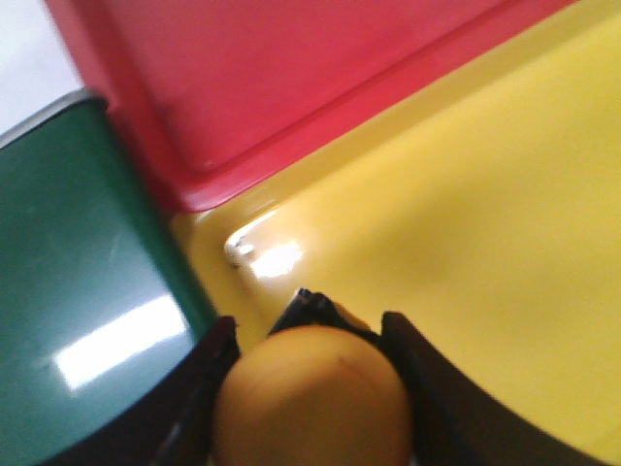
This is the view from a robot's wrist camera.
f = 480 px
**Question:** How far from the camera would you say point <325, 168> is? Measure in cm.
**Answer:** Point <325, 168> lies at roughly 26.0cm from the camera.

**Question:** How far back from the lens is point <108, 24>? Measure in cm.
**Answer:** Point <108, 24> appears at a camera distance of 27.2cm.

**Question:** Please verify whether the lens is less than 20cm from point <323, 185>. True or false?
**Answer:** False

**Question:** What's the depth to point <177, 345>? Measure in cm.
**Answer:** The camera sees point <177, 345> at a depth of 20.5cm.

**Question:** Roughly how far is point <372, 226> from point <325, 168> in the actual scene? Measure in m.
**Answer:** distance from point <372, 226> to point <325, 168> is roughly 0.043m

